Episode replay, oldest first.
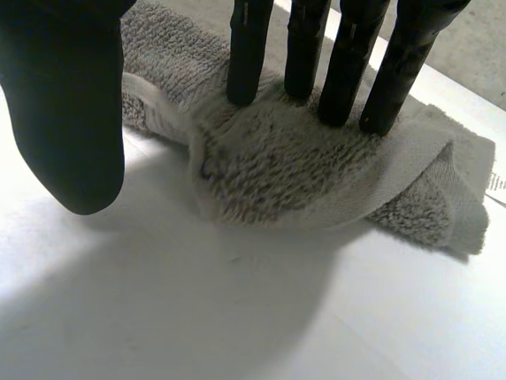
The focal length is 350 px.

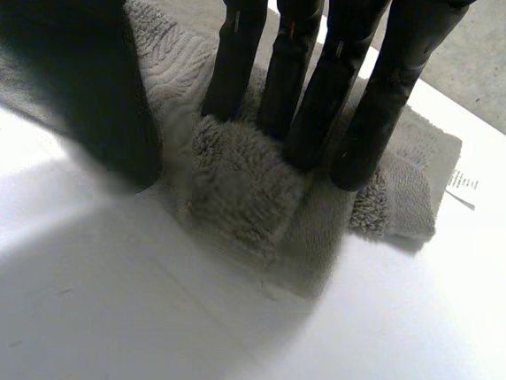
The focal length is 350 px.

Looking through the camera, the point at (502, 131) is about 497 millimeters away.
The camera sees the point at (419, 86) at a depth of 494 millimeters.
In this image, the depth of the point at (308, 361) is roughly 102 millimeters.
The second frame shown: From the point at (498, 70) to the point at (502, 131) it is 84 millimeters.
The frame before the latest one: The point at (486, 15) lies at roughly 486 millimeters from the camera.
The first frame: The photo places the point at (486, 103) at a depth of 505 millimeters.
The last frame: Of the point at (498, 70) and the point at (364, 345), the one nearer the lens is the point at (364, 345).
